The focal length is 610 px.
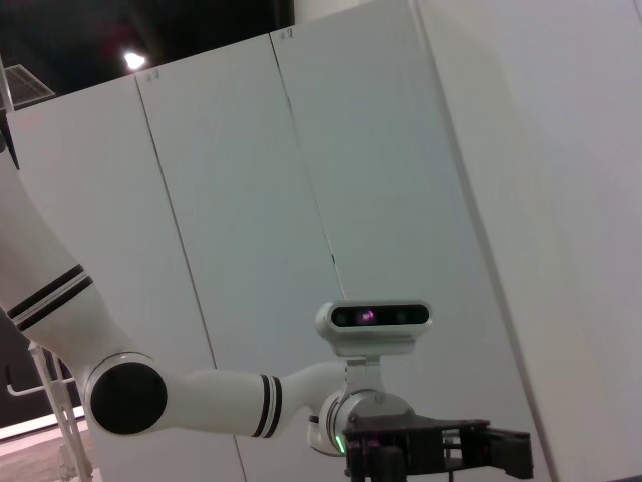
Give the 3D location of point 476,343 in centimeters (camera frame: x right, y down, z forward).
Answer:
(38.1, 25.7, 155.2)

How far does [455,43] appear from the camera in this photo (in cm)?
132.0

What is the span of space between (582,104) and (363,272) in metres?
0.803

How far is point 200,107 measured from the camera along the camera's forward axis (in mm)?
1618

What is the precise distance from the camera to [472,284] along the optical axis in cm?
155.3

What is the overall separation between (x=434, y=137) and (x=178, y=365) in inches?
35.33

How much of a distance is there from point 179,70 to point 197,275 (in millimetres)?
546

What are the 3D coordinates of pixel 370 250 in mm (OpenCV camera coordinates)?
(113, 20, 1581)

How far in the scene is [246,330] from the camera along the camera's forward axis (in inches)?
63.04

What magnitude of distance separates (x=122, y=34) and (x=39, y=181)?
3.141 metres

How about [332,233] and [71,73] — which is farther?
[71,73]

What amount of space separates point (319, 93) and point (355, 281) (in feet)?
1.650

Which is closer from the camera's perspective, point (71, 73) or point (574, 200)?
point (574, 200)

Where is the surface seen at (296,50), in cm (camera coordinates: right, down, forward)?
(-8.2, -50.7, 160.9)

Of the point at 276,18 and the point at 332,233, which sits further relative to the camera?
the point at 276,18

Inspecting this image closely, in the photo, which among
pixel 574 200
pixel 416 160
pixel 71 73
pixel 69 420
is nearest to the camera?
pixel 574 200

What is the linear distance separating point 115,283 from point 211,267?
255mm

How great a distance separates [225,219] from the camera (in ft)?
5.276

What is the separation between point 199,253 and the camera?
1.610m

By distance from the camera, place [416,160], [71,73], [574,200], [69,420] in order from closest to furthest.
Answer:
1. [574,200]
2. [416,160]
3. [69,420]
4. [71,73]

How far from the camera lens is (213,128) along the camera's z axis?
1615 millimetres

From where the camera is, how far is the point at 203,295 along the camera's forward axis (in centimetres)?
160.8

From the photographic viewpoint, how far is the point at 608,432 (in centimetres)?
111.0
